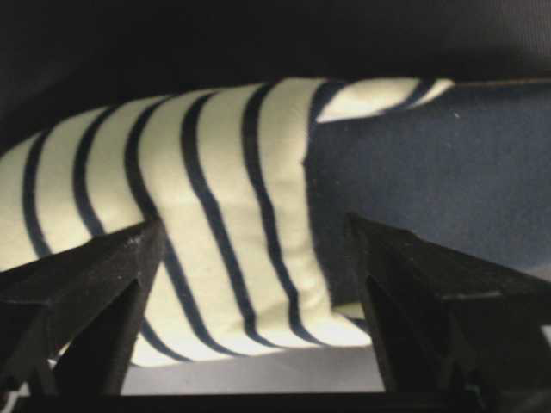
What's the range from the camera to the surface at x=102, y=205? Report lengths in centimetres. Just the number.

17.4

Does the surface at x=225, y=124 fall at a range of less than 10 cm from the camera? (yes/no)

no

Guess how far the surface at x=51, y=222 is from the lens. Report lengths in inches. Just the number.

6.9

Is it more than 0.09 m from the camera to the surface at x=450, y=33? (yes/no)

yes

